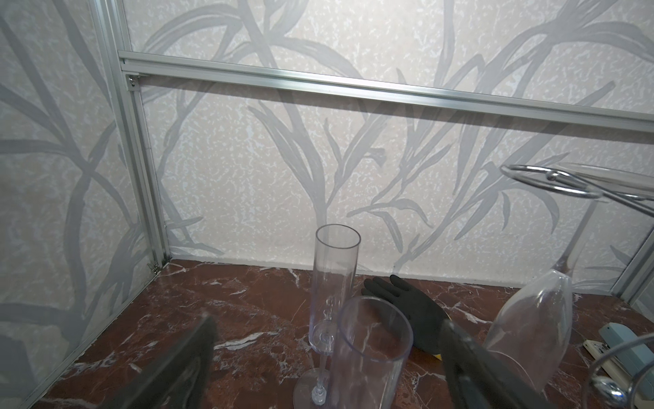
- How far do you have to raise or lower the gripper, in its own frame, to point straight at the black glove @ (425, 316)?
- Down 275 mm.
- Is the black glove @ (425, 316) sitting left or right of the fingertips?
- Right.
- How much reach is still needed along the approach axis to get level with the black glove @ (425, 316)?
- 228 mm.
